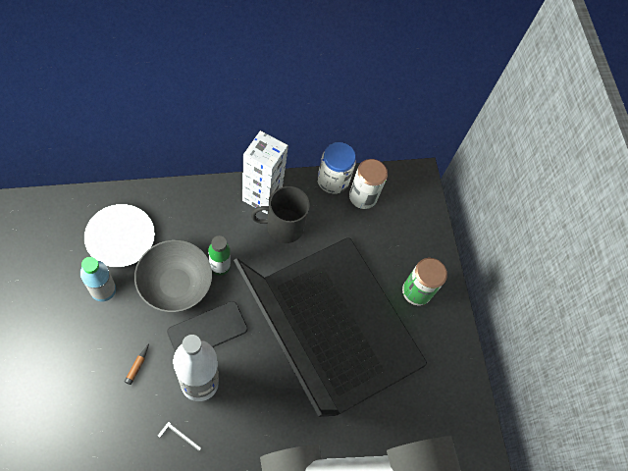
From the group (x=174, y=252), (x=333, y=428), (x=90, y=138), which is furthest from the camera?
(x=90, y=138)

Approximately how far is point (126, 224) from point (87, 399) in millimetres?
381

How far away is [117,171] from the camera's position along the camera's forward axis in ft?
8.011

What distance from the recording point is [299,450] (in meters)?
1.088

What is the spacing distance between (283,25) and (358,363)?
5.954 feet

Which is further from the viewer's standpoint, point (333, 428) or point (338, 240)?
point (338, 240)

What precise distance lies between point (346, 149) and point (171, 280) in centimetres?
47.2

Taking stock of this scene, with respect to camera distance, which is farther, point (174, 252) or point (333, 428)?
point (174, 252)

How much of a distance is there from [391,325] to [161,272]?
50.1 centimetres

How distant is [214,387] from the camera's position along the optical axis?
4.253ft

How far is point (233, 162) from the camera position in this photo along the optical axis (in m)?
2.509

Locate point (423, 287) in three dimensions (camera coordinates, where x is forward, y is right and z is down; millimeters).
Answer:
(1374, 221, 104)

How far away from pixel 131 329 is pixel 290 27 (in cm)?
177.9

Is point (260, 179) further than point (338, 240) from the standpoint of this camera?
No

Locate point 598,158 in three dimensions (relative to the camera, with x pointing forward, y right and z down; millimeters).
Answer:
(1069, 445, -121)

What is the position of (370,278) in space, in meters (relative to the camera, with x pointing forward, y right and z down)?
(1.476, 0.123, 0.093)

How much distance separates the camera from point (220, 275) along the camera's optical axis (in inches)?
57.15

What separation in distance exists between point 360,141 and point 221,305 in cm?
134.5

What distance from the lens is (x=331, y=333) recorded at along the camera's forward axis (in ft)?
4.643

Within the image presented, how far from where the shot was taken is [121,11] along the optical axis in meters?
2.735

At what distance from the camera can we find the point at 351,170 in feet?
4.871

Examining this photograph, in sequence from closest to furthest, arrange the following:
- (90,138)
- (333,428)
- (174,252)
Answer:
(333,428) < (174,252) < (90,138)

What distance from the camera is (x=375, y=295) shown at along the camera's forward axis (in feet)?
4.793
